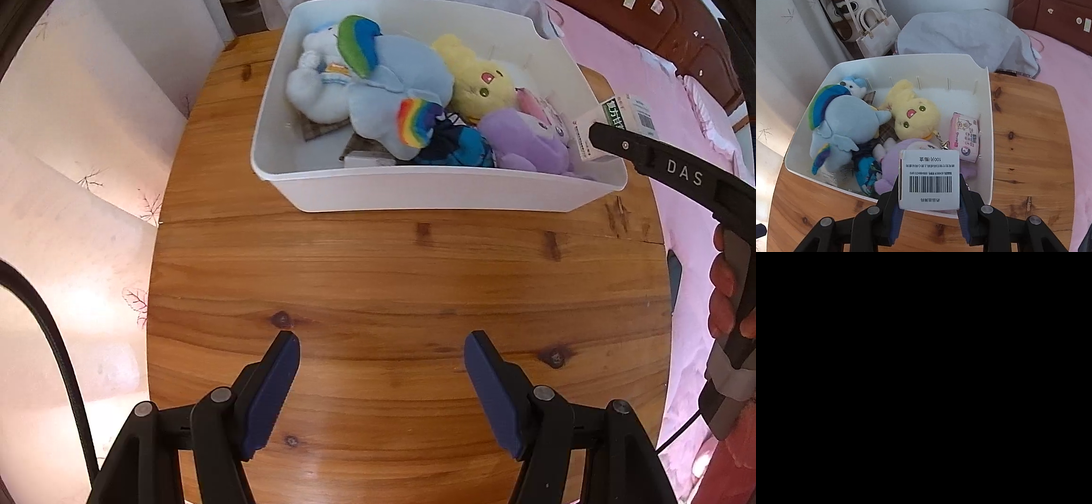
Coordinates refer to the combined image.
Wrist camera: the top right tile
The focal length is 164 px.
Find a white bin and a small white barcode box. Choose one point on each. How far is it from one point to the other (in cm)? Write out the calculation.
White bin: pixel (990, 135), depth ~ 17.9 cm
Small white barcode box: pixel (929, 179), depth ~ 9.0 cm
Offset in the image plane ~ 7.4 cm
Depth offset = 17.9 - 9.0 = 8.9 cm
Total distance = sqrt(offset in the image plane**2 + depth offset**2) = sqrt(7.4**2 + 8.9**2) = 11.6 cm
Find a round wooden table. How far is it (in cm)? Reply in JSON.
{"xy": [1028, 151], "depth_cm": 23.2}
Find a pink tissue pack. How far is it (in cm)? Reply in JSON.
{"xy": [965, 136], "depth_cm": 23.2}
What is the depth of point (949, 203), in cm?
8.4
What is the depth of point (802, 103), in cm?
39.8
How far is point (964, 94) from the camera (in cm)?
30.1
